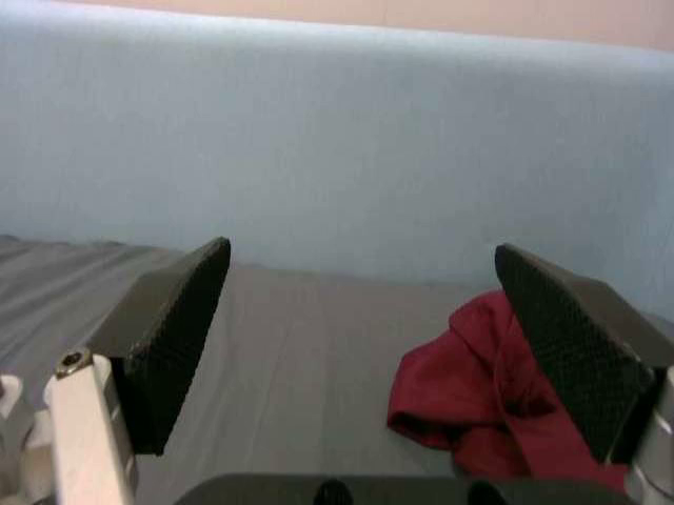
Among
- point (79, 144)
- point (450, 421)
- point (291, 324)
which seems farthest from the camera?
point (79, 144)

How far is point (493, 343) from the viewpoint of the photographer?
0.399 metres

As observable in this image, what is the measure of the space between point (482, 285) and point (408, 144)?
0.280 meters

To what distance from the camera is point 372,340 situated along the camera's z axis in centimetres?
50.5

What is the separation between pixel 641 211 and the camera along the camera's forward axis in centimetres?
67.6

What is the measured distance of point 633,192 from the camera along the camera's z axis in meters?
0.668

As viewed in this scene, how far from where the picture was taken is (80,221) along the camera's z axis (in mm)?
747

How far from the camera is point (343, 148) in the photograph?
2.223 feet

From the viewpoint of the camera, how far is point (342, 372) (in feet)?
1.466

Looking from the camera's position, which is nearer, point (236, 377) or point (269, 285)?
point (236, 377)

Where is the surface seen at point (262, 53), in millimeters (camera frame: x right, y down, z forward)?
(-136, -285, 643)

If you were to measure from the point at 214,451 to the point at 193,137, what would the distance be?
1.626 ft

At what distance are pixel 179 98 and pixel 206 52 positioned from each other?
0.289 ft

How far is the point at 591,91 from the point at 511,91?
0.143 m

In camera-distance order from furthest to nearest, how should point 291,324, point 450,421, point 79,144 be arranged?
point 79,144, point 291,324, point 450,421

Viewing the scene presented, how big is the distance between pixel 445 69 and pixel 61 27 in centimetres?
73.3

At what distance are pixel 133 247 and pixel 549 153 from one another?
33.18 inches

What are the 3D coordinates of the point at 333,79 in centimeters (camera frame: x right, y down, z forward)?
(-0.3, -24.9, 64.7)

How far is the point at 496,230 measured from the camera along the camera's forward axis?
703mm

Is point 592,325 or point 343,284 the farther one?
point 343,284

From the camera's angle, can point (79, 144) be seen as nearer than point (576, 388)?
No

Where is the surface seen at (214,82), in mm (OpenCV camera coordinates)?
(-233, -250, 660)

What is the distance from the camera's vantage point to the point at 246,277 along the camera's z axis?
25.30 inches
